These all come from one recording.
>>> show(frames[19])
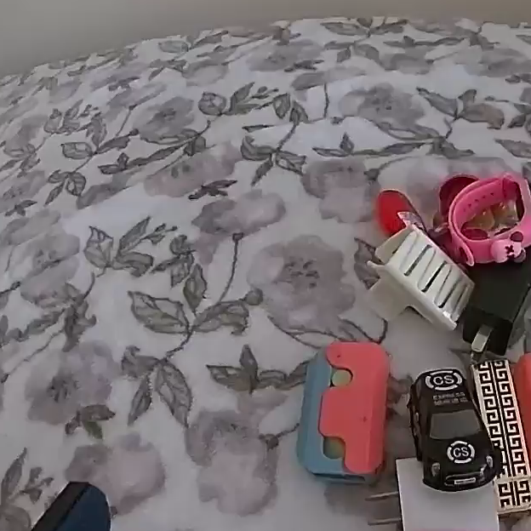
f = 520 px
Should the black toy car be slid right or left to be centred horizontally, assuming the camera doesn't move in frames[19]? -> Left.
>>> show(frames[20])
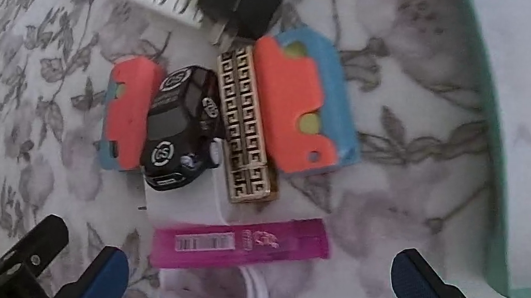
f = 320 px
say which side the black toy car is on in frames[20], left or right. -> Left.
